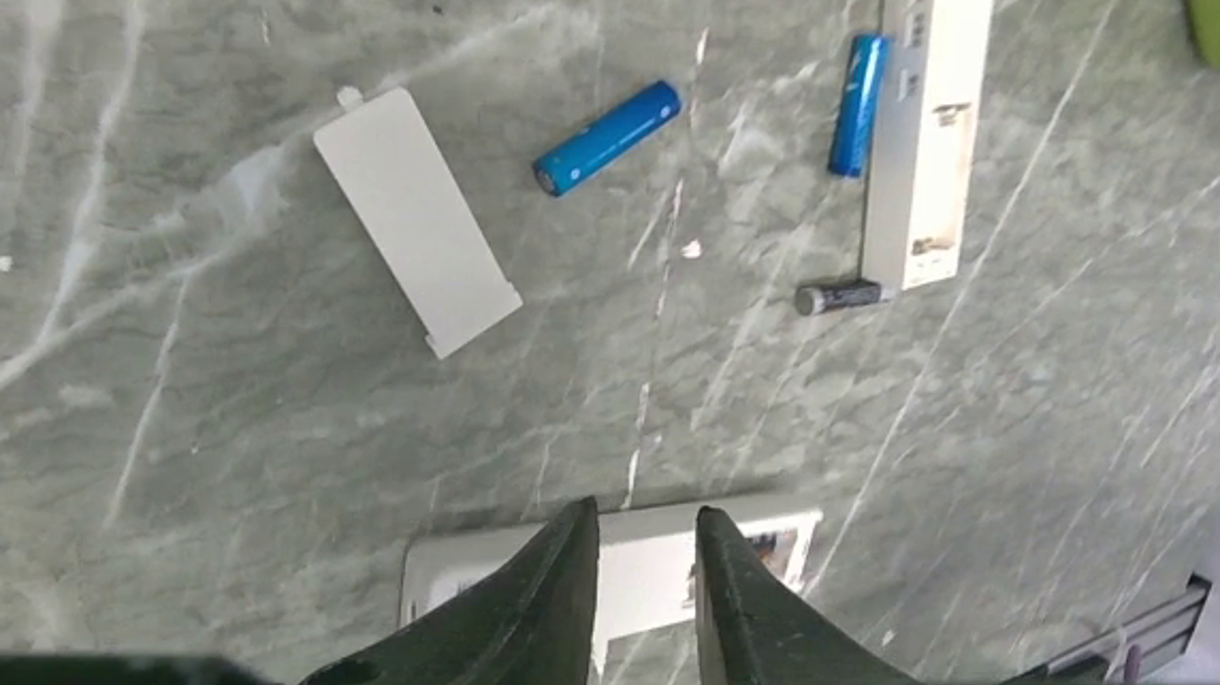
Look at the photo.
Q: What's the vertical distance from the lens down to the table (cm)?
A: 19.9cm.
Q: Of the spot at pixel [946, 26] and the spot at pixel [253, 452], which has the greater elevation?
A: The spot at pixel [946, 26].
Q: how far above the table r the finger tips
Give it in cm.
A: 9.4cm.
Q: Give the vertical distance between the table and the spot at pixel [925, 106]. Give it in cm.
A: 2.1cm.
